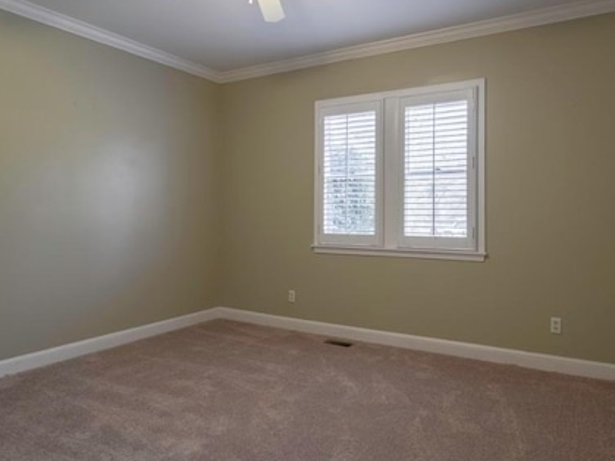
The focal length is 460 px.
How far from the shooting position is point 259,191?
5.00 metres

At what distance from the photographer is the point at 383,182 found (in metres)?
4.13

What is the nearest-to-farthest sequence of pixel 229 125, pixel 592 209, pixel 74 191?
pixel 592 209 < pixel 74 191 < pixel 229 125

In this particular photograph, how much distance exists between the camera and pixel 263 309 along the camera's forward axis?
4.98 metres

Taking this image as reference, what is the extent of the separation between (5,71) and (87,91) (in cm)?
62

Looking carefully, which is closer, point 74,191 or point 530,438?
point 530,438

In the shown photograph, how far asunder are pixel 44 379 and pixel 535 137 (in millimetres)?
3979

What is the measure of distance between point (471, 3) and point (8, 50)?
3382 millimetres

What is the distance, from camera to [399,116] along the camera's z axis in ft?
13.1

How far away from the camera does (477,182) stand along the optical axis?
3625mm

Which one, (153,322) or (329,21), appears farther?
(153,322)

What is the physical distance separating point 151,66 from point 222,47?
2.41 ft

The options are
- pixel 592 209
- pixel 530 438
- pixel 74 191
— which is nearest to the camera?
pixel 530 438

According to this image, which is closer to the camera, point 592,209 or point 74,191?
point 592,209

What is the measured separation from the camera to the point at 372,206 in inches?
166

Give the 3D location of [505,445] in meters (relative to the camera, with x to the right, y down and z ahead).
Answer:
(1.01, 1.09, 2.34)

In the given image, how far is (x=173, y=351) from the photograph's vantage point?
4.10 meters

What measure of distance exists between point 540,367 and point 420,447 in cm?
159

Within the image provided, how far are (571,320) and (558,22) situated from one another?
2.23 m

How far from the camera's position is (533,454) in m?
2.24

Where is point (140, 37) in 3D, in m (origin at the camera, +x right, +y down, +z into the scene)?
(-1.45, -1.69, 4.14)

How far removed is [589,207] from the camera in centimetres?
320

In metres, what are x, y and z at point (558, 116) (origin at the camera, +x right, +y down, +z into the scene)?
(1.88, -0.85, 3.30)
